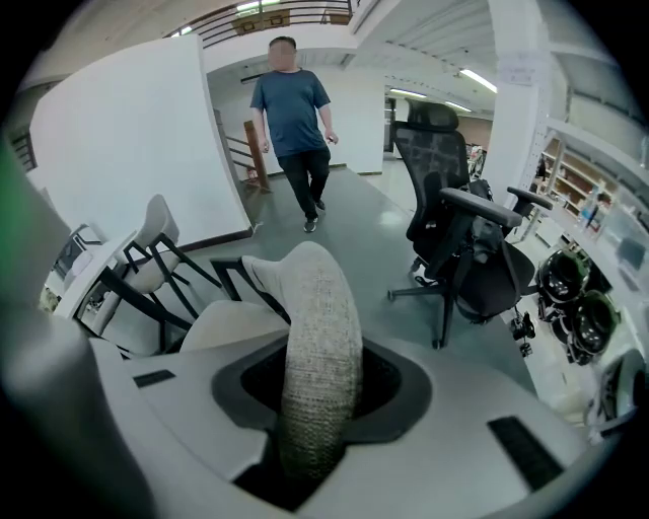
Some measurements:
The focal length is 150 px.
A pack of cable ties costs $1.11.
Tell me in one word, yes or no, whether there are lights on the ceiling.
Yes
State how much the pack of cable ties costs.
The pack of cable ties costs $1.11.
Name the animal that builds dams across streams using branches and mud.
The beaver builds dams across streams using branches and mud.
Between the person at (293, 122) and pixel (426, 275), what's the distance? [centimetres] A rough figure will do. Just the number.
130
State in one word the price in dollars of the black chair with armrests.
Unknown
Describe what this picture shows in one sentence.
A wide-angle view of an indoor space shows a person in a dark T-shirt and black pants walking near several chairs, with shelves off to the right.
